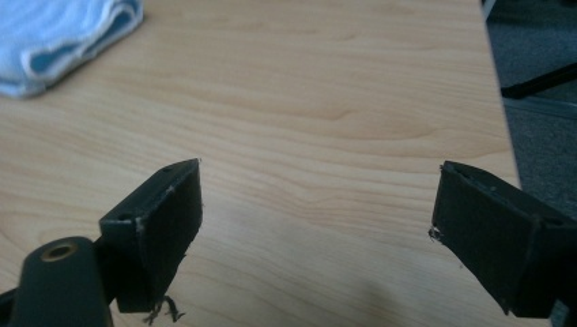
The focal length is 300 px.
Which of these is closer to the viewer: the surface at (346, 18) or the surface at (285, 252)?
Pretty sure it's the surface at (285, 252).
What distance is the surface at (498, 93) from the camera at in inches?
Looks like 7.9in.
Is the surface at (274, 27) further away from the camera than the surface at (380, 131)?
yep
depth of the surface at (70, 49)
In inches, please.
I'd say 8.5in.
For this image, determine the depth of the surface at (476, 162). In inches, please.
Roughly 6.4in from the viewpoint.
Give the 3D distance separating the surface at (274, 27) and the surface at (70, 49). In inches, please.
Close to 6.3in.
